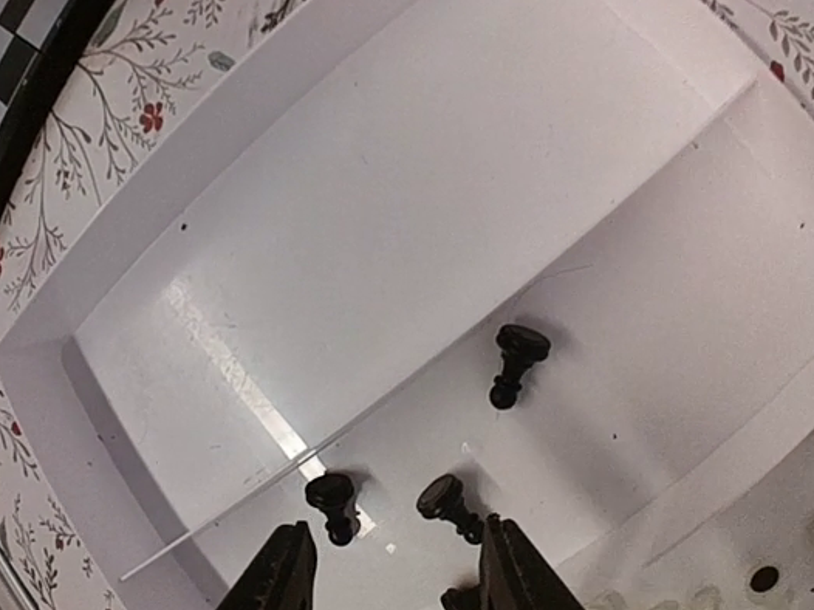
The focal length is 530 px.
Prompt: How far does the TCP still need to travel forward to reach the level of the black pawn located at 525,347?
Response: Around 0.058 m.

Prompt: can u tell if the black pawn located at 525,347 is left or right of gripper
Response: Right.

